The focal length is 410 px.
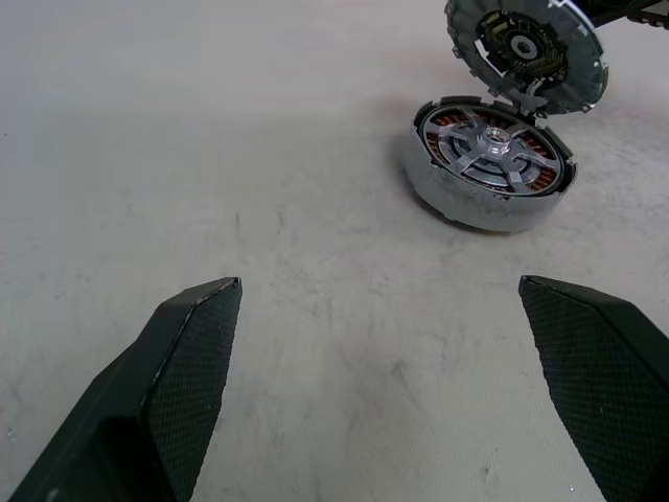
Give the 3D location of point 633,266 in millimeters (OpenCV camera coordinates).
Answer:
(162, 4, 224)

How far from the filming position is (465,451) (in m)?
0.150

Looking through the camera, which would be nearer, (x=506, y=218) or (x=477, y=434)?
(x=477, y=434)

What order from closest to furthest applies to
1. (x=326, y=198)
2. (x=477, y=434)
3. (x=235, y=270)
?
(x=477, y=434) → (x=235, y=270) → (x=326, y=198)

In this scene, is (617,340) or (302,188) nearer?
(617,340)

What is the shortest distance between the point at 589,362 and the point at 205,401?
0.234 feet

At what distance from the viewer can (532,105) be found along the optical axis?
24.3 cm

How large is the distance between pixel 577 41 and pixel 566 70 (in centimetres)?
1.9

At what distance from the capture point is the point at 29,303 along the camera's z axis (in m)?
0.162

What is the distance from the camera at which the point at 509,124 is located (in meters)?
0.248

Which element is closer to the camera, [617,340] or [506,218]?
[617,340]

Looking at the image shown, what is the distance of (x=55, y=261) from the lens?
17.6 cm

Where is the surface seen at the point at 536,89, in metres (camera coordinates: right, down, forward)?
(0.113, -0.096, 0.232)

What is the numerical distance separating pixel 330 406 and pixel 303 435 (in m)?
0.015

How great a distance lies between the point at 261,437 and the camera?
0.472 feet

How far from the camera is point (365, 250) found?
0.204 metres

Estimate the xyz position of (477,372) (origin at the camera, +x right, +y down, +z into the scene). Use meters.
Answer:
(0.058, 0.047, 0.170)

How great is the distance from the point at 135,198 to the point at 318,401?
0.445ft

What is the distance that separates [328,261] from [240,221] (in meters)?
0.049

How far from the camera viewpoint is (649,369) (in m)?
0.062

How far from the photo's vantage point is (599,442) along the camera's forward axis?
0.074 metres

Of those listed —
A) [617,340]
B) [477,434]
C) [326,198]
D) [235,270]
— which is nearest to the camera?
[617,340]

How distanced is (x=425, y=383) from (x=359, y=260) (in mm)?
64
